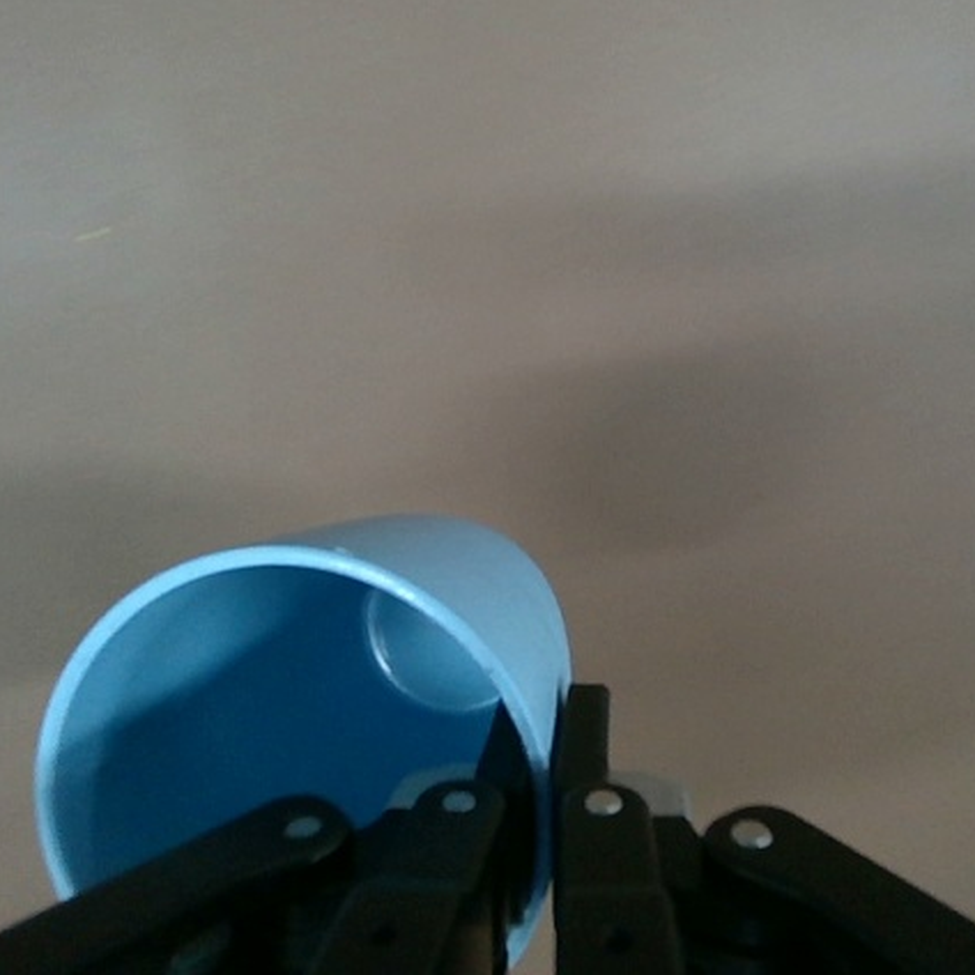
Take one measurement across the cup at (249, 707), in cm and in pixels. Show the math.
Physical size ≈ 7.4 cm
Endpoints: (58, 680), (552, 750)
Apparent size = √((552 − 58)² + (750 − 680)²) = 499 px
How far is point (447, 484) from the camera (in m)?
0.356
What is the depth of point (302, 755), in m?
0.182
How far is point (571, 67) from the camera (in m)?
0.331
